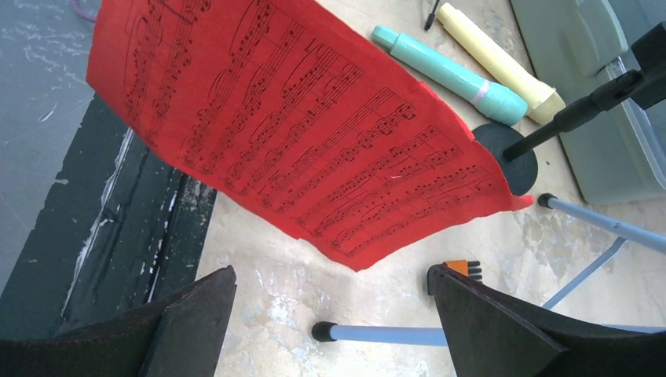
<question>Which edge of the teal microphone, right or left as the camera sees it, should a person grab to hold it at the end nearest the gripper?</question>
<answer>left</answer>
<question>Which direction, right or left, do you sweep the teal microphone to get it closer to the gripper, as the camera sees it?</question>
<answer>left</answer>
